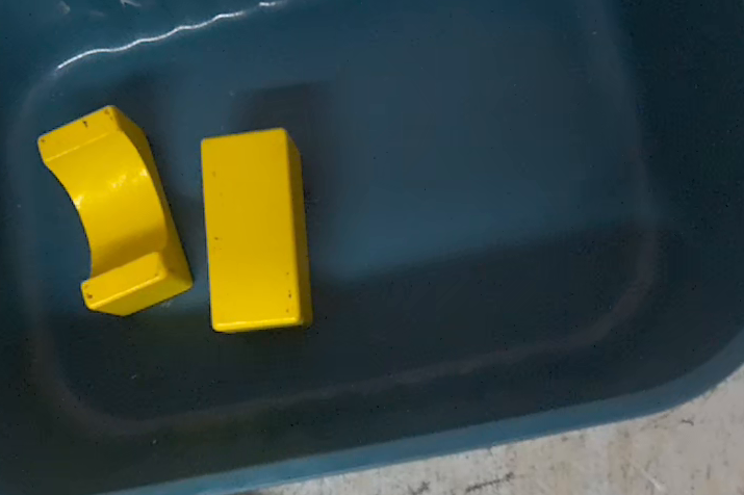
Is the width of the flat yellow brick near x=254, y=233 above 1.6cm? yes
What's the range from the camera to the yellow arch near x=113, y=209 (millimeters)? 236mm
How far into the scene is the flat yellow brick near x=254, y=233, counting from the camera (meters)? 0.219m
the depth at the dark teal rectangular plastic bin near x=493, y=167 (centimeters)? 23.8cm
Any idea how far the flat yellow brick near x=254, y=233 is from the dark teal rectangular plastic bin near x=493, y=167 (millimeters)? 85mm
